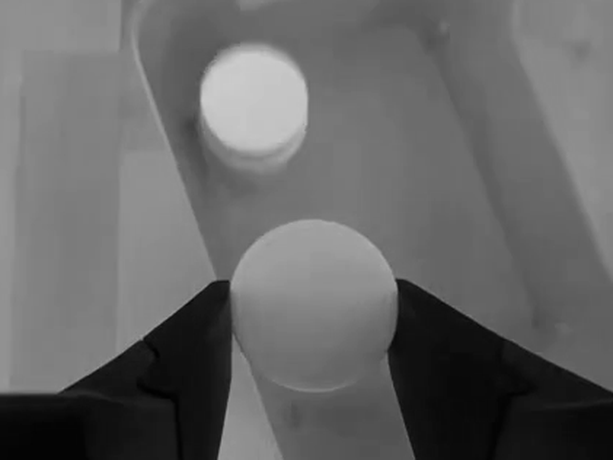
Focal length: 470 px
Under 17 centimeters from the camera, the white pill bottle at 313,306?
Yes.
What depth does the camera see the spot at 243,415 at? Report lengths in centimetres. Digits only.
21.7
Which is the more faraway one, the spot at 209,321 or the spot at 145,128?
spot at 145,128
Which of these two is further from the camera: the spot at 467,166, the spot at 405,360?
spot at 467,166
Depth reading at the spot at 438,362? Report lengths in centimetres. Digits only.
7.8
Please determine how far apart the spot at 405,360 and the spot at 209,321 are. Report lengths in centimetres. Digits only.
3.9
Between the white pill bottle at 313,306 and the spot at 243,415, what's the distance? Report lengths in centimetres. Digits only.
14.5
